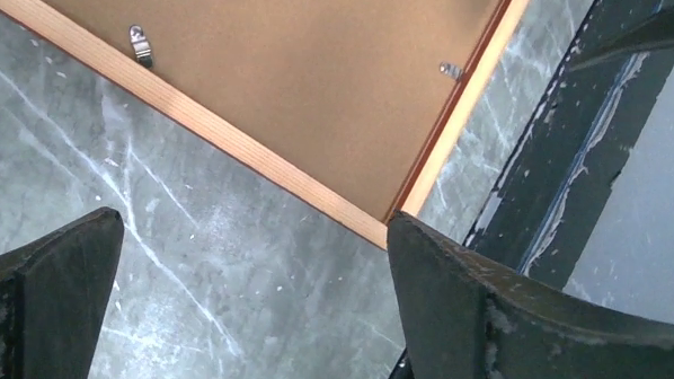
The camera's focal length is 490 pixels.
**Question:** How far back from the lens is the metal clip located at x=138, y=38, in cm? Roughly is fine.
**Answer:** 25 centimetres.

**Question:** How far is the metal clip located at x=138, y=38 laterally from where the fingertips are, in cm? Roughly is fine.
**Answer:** 6 centimetres left.

